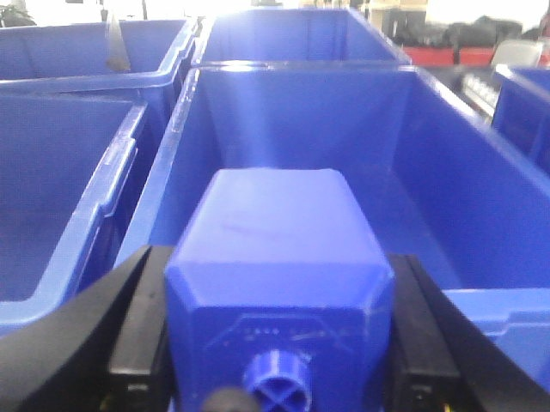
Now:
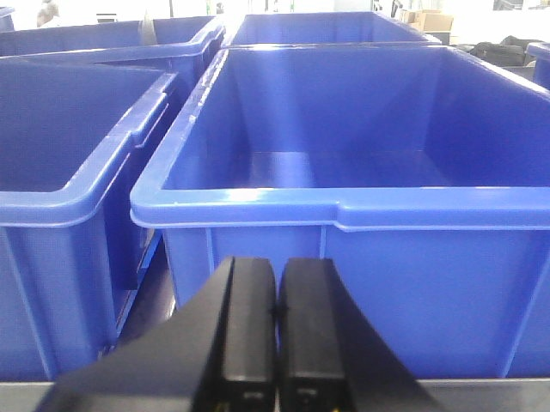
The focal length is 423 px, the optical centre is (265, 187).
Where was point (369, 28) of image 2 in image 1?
[344, 29]
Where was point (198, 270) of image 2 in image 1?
hidden
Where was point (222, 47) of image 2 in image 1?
[192, 65]
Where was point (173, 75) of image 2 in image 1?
[142, 108]
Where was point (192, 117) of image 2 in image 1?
[162, 182]
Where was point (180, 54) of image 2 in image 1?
[148, 85]
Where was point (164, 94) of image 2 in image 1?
[133, 141]
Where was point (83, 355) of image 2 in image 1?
out of view
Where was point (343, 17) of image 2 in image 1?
[317, 16]
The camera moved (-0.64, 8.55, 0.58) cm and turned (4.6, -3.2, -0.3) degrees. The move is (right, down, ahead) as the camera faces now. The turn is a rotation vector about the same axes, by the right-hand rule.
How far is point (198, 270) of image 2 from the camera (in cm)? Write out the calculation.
In image 1: hidden, so can't triangulate
Estimated depth ≈ 26.6 cm
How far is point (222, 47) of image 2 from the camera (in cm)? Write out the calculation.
In image 1: (192, 65)
Lens distortion: small
With the camera's turn undone = (192, 65) rotated by (-4.6, 3.2, 0.3) degrees = (218, 102)
Disparity in y = 102 - 47 = 55 px
Pixels from centre = 102 - 187 = -85 px
Depth = (focal length × move down - pixels from centre × move ahead) / disparity = (423 × 8.55 - (-85) × 0.58) / 55 = (3616.65 - (-49.3)) / 55 = 3665.95 / 55 = 66.7 cm
